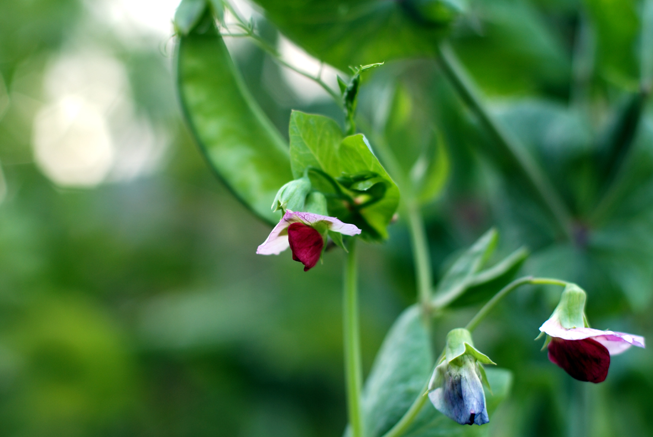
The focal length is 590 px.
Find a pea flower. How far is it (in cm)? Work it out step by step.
Position in the image: (582, 339)
Opposite edges: (555, 310), (608, 367)
Apparent span = √((608 - 555)² + (367 - 310)²) = 78 px
Real span ≈ 1.8 cm
Depth = focal length · real span / apparent span = 590 · 1.8 / 78 = 13.6 cm
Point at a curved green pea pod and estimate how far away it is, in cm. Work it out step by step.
Position in the image: (229, 122)
Opposite edges: (188, 33), (276, 221)
Apparent span = √((276 - 188)² + (221 - 33)²) = 208 px
Real span ≈ 6.7 cm
Depth = focal length · real span / apparent span = 590 · 6.7 / 208 = 19.0 cm
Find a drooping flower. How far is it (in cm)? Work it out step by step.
Position in the image: (303, 236)
Opposite edges: (256, 250), (354, 225)
Apparent span = √((354 - 256)² + (250 - 225)²) = 101 px
Real span ≈ 2.2 cm
Depth = focal length · real span / apparent span = 590 · 2.2 / 101 = 12.9 cm
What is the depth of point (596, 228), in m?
0.27
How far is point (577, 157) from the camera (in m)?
0.27
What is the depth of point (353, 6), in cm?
19.9
